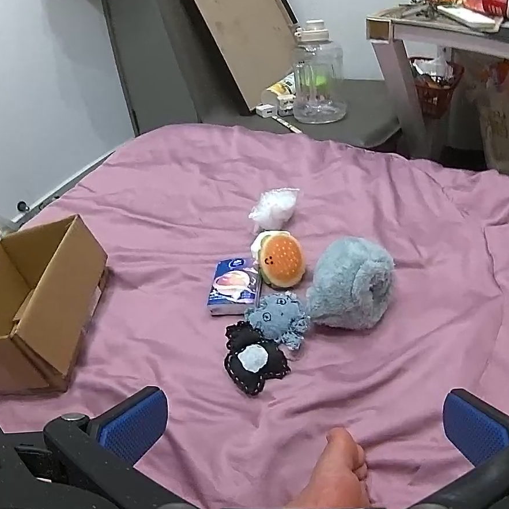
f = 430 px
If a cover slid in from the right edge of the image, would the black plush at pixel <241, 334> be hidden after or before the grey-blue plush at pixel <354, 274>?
after
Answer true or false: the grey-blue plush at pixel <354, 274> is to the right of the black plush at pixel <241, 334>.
true
